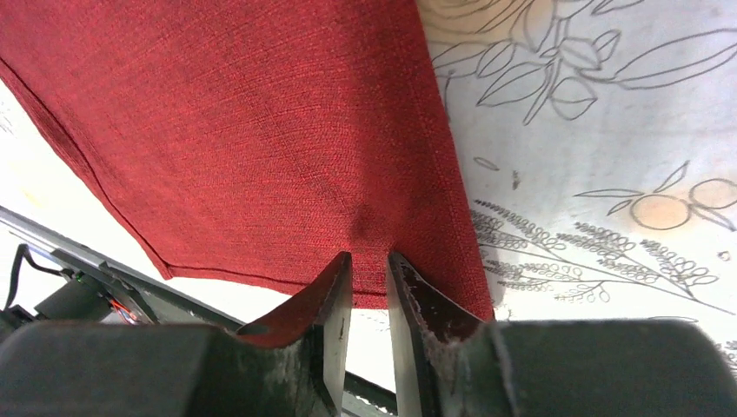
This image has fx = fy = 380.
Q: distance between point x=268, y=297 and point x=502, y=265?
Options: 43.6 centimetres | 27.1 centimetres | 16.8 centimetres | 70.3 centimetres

16.8 centimetres

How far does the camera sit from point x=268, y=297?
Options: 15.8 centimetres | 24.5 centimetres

24.5 centimetres

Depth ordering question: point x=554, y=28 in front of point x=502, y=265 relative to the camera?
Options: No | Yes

Yes

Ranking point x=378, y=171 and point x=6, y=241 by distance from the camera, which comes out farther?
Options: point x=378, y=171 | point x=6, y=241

point x=6, y=241

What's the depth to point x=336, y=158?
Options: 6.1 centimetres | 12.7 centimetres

12.7 centimetres

